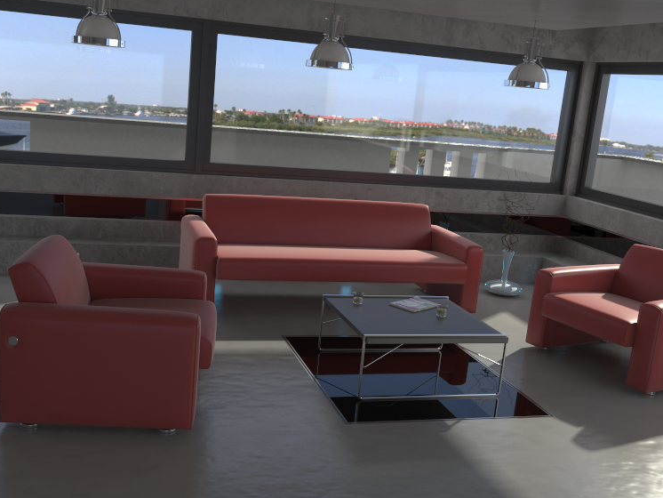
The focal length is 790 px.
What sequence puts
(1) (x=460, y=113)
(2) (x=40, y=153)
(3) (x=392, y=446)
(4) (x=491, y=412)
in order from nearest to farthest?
(3) (x=392, y=446)
(4) (x=491, y=412)
(2) (x=40, y=153)
(1) (x=460, y=113)

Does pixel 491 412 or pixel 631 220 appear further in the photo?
pixel 631 220

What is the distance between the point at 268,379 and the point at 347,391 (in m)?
0.54

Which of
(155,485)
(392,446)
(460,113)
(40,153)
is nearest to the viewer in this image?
(155,485)

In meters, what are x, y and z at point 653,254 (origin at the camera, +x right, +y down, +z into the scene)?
(2.61, 0.05, 6.44)

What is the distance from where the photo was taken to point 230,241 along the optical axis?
7.15 meters

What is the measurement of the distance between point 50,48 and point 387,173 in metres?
3.60

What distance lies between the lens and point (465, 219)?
347 inches

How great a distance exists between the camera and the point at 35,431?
13.6 feet

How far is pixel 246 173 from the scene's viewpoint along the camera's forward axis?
26.4 ft

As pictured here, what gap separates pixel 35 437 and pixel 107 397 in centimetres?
41

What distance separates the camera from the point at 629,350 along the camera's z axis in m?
6.67

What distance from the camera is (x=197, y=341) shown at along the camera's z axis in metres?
4.18

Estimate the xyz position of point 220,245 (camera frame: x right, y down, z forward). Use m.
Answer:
(-0.97, -0.03, 6.87)

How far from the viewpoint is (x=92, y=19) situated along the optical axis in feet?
18.8

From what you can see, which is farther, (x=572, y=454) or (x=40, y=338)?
(x=572, y=454)

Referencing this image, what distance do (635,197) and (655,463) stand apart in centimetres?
434

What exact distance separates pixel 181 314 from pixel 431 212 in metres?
4.90

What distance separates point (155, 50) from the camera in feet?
24.9

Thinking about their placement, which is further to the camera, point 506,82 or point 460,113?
point 460,113

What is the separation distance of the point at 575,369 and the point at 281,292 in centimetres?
278

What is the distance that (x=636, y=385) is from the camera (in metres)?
5.60

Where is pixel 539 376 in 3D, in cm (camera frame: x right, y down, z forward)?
(152, 94, 580)
